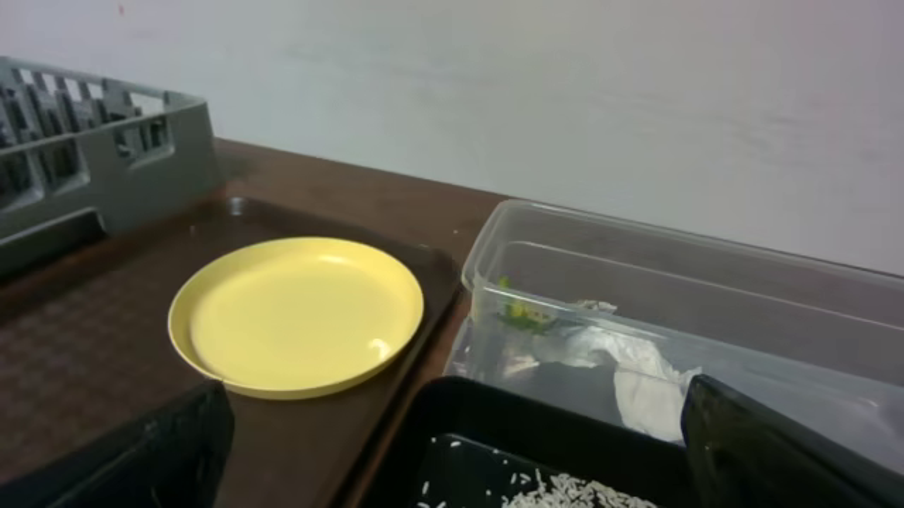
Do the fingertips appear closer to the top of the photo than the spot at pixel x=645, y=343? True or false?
False.
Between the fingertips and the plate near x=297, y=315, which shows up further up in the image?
The plate near x=297, y=315.
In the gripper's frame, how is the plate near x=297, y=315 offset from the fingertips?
Left: 121 mm / down: 125 mm / forward: 237 mm.
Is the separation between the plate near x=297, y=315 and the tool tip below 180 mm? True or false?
False.
